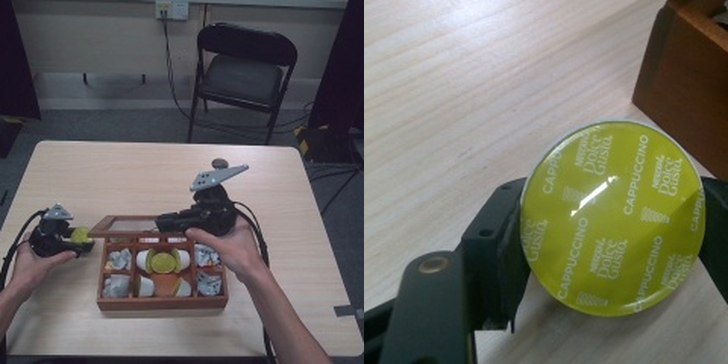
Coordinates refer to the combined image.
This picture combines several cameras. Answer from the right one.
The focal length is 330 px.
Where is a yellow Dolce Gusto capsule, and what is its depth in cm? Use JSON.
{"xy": [612, 228], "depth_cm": 7.8}
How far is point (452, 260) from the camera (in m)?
0.066
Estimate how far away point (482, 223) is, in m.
0.072
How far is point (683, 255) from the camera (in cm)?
8.2
